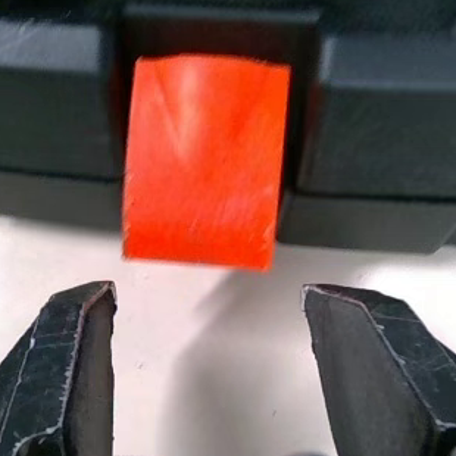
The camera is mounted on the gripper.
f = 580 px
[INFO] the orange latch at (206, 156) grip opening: 1.1 inches
